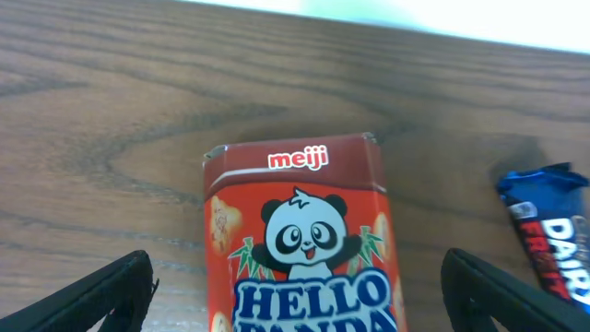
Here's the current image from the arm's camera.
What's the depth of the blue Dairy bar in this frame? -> 13.9 cm or so.
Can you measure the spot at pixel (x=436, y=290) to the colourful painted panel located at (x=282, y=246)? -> I can't spot any colourful painted panel.
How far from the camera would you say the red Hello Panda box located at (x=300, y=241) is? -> Estimated at 10.9 cm.
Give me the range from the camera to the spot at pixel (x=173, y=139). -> It's about 15.9 cm away.
